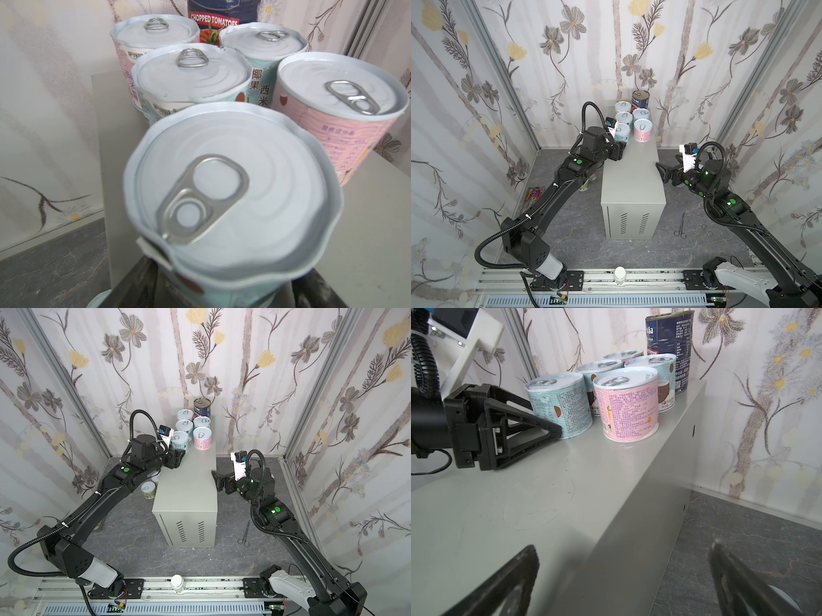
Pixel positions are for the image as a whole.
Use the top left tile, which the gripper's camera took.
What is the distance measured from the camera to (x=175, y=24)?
179 millimetres

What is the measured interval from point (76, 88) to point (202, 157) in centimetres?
37.5

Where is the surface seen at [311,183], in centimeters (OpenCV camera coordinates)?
(4.0, 1.0, 6.9)

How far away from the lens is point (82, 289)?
41.5cm

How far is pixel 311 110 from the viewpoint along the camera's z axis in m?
0.097

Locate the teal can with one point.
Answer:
(229, 189)

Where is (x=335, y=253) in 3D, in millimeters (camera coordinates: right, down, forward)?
(75, 53, 104)

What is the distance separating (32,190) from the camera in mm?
442

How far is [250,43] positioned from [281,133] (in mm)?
101

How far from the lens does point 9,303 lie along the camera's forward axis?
0.410m

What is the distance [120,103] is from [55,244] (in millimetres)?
437

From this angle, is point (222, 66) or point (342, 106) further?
point (222, 66)

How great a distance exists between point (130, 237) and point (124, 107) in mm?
131

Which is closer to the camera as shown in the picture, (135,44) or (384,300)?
(384,300)

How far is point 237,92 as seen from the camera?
0.348ft

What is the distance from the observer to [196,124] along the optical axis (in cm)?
9.2

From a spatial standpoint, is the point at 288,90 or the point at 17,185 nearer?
the point at 288,90

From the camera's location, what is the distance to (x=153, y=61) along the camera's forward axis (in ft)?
0.432
